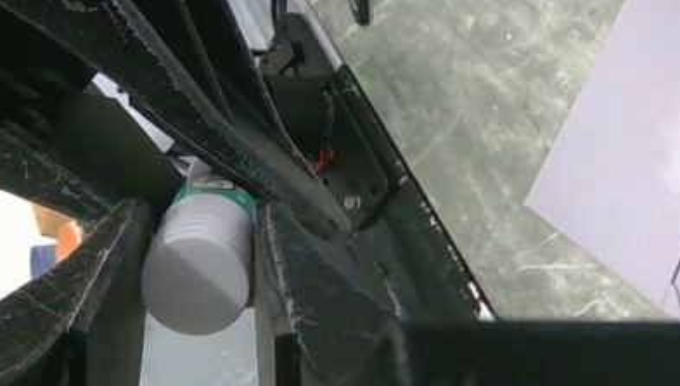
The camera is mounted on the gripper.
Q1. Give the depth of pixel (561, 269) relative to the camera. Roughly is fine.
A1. Maybe 449 mm.

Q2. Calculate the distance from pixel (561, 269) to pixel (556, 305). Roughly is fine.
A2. About 21 mm apart.

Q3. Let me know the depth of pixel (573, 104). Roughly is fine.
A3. 438 mm or so.

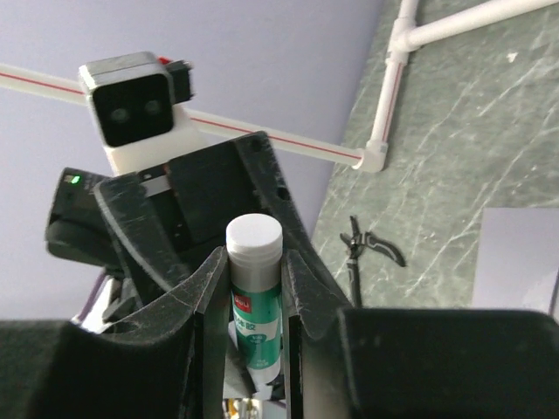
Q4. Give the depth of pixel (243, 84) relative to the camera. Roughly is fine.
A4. Maybe 686 mm.

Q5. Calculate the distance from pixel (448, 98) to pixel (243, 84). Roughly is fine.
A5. About 353 mm apart.

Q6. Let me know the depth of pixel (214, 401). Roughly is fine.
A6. 103 mm or so.

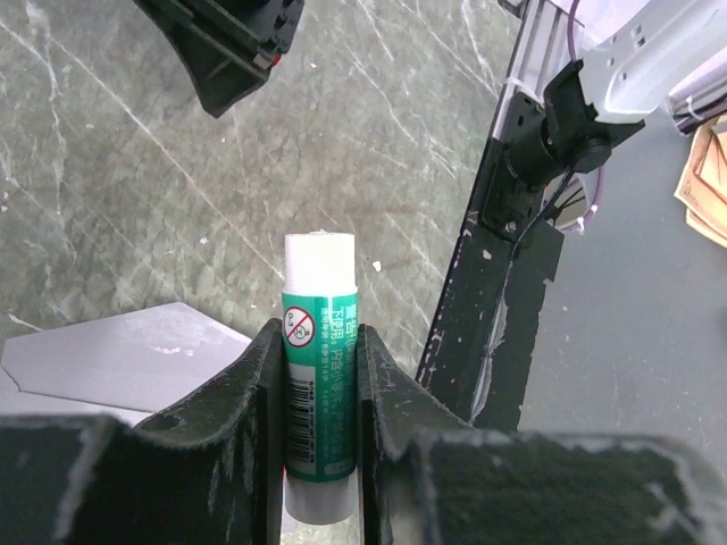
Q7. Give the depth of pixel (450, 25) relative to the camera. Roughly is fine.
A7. Maybe 605 mm.

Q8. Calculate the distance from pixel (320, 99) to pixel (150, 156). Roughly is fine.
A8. About 180 mm apart.

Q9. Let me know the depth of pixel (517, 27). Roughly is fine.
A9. 658 mm or so.

